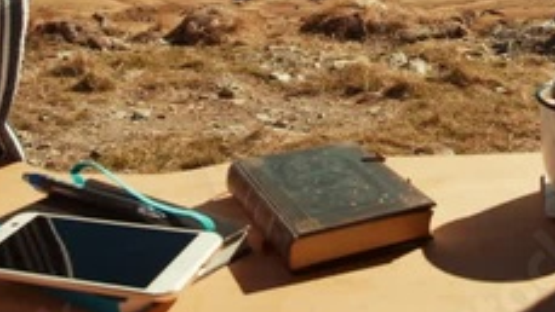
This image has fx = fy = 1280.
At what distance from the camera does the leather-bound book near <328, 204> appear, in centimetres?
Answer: 77.2 centimetres
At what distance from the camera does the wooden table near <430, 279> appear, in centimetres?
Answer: 73.1 centimetres
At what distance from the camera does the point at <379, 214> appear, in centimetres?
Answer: 75.5 centimetres
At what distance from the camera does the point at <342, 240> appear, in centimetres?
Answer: 74.4 centimetres
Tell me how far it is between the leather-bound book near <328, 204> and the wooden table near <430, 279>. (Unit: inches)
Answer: 3.2 inches
